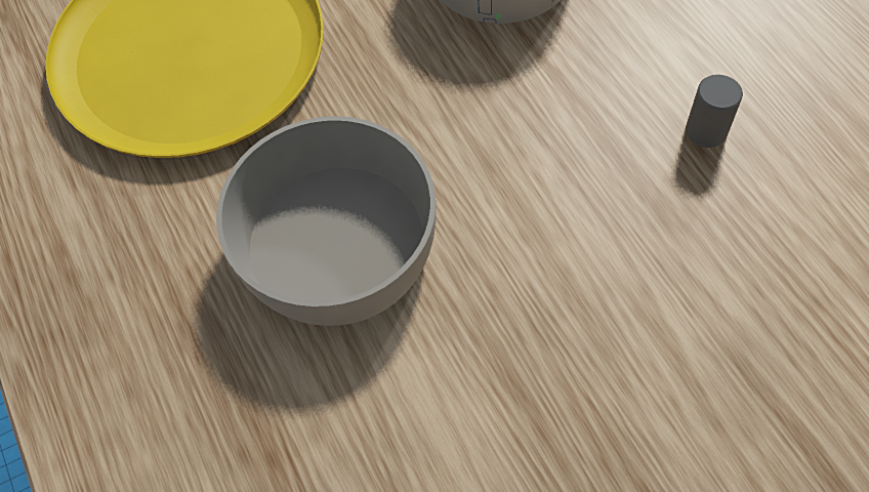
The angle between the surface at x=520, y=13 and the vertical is 10 deg.
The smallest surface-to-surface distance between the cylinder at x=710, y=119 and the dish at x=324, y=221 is 0.122 meters.
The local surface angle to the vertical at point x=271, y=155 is 5 deg.
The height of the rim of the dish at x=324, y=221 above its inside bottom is 0.030 meters.
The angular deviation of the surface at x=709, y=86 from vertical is 90 deg.
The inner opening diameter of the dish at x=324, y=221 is 0.085 meters.
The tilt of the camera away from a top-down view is 28 deg.
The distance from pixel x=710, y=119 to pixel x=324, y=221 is 0.174 meters.
